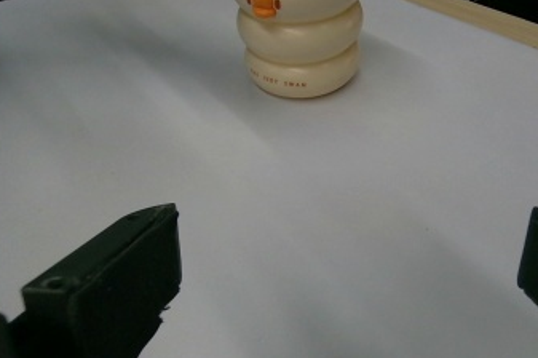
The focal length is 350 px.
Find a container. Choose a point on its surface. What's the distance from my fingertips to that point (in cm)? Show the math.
Where the fingertips would meet: pixel (341, 208), depth ≈ 11.2 cm
Container: pixel (300, 45), depth ≈ 25.5 cm
Forward = object depth - fingertip depth = 25.5 - 11.2 = 14.3 cm
Right of the fingertips ≈ -1.8 cm
Down from the fingertips ≈ -11.2 cm
Total distance = √(forward² + right² + down²) = √(14.3² + (-1.8)² + (-11.2)²) = 18.3 cm
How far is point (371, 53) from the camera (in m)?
0.342
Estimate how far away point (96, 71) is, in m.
0.348
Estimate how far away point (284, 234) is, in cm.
21.5
